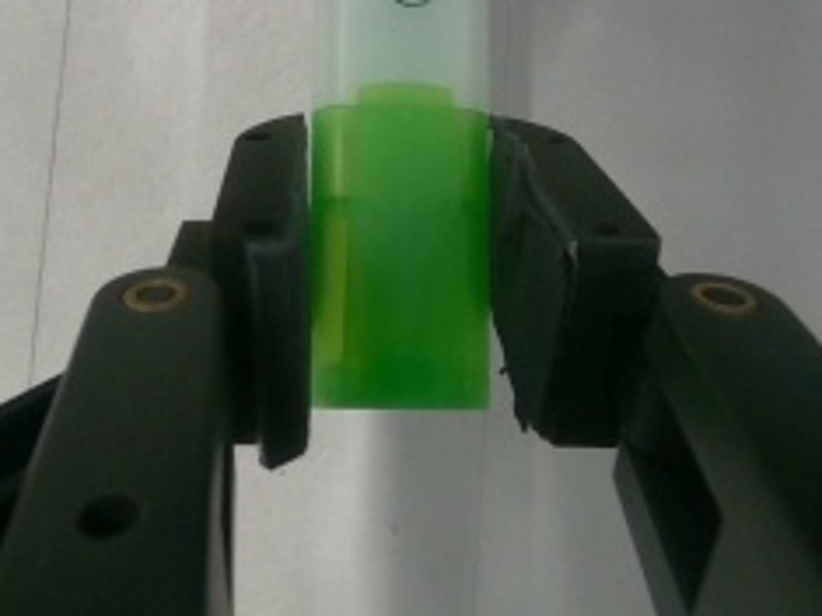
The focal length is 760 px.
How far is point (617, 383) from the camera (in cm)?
8.4
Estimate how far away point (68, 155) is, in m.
0.158
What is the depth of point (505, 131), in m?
0.098
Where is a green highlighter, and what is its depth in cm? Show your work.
Location: (400, 127)
Opposite edges: (313, 122), (487, 122)
Apparent size = 487 − 313 = 174 px
Real size ≈ 2.1 cm
Depth = focal length × real size / apparent size = 760 × 2.1 / 174 = 9.2 cm
